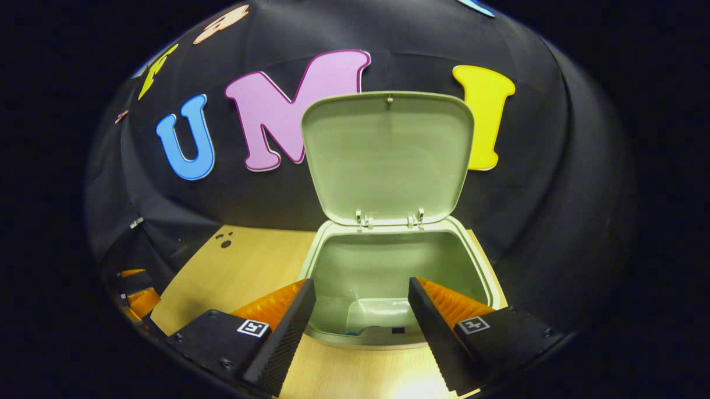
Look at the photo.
### Find the real distance, not the image one, between the point at x=347, y=64 and the point at x=211, y=262. [cm] Just the number.
82.9

### How much distance separates the camera from the raised lid at x=388, y=157? [cm] Just the number.
20.7

### Tell me how far into the scene the point at x=258, y=281 sits, measured from the camera. [cm] Just the number.
46.7

### Determine whether the point at x=301, y=285 is located at a distance greater than 7 centimeters from the camera.
Yes

### What's the range from the camera to the point at x=249, y=125? [cm] Just the number.
37.7

### Of the two, the point at x=211, y=262 and the point at x=347, y=64, which is closest to the camera?
point at x=347, y=64

### Quick one: the point at x=439, y=225 or the point at x=255, y=190, which is farther out from the camera?
point at x=255, y=190

